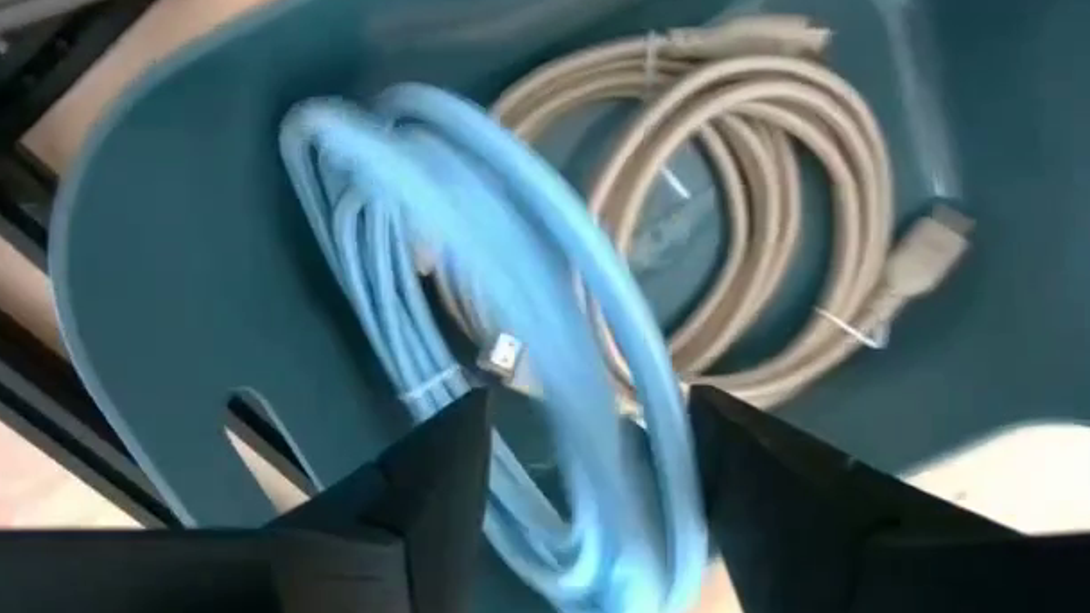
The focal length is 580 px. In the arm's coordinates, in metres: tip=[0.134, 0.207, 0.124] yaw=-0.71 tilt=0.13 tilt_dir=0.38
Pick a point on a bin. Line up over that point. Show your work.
Bin: pixel (977, 384)
Spot straight below the gripper: (588, 409)
Offset right in the image ≈ 0.149 m
Offset up in the image ≈ -0.028 m (as if seen from straight overhead; perspective puts the point's pixel above the landing spot)
Image right, in the arm's axes = (cos(yaw), sin(yaw)) = (cos(-0.71), sin(-0.71)) = (0.758, -0.652)
Image up, in the arm's axes = (-sin(yaw), cos(yaw)) = (0.652, 0.758)
Move = offset right × image right + offset up × image up = 0.149 × (0.758, -0.652) + (-0.028) × (0.652, 0.758) = (0.095, -0.118) m
Target = tip + move = (0.134, 0.207) + (0.095, -0.118) = (0.229, 0.089) m
Distance to move = √(0.095² + (-0.118)²) = 0.151 m
Lined up already (within 0.02 m)? 0.151 ≥ 0.02, so no
